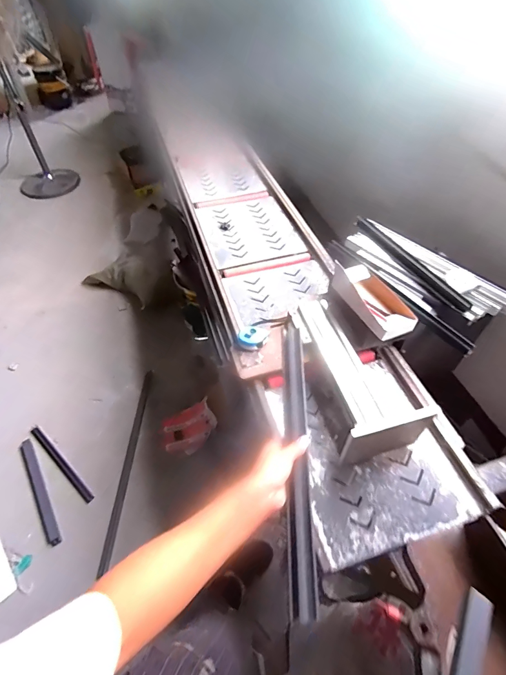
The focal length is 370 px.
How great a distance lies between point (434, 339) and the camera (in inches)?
59.10

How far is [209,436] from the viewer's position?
1.512 metres

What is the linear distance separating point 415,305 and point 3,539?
1.598 metres

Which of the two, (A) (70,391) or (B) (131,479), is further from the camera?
(A) (70,391)

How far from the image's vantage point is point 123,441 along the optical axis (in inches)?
60.78

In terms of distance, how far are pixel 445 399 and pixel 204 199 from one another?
4.250ft

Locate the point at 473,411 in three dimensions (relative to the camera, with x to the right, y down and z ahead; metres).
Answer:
(0.879, 0.295, 1.458)

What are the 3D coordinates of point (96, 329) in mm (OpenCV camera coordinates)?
(-821, -42, 1919)

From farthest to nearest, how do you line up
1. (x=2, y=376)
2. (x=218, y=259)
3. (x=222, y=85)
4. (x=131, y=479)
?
(x=2, y=376)
(x=222, y=85)
(x=131, y=479)
(x=218, y=259)

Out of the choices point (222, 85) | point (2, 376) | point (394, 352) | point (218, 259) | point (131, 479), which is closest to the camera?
point (394, 352)

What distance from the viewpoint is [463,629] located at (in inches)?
21.35

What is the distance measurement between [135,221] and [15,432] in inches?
56.39

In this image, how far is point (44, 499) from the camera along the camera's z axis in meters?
1.394

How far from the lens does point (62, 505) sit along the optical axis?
137.9 cm

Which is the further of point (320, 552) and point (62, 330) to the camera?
point (62, 330)

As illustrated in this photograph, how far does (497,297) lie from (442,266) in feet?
0.504

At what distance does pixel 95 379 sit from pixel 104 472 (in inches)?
18.59

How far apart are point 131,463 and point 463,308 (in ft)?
4.258

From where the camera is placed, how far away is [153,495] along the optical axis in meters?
1.399

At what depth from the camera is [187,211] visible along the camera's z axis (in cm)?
139.8

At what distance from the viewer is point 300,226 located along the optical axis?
1.336 meters

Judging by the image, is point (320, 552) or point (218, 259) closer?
point (320, 552)

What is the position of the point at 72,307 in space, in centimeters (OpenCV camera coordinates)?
(-99.2, -16.5, 201.1)
